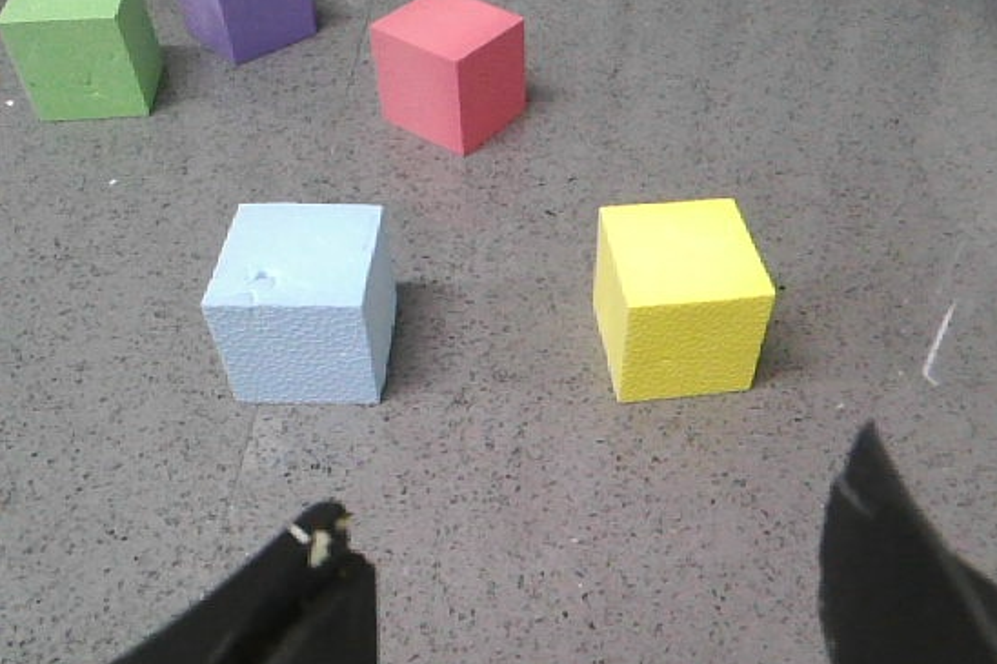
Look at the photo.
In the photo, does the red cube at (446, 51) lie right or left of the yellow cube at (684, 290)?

Left

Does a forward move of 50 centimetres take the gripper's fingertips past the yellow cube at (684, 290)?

Yes

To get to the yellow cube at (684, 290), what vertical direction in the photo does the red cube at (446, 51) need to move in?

Down

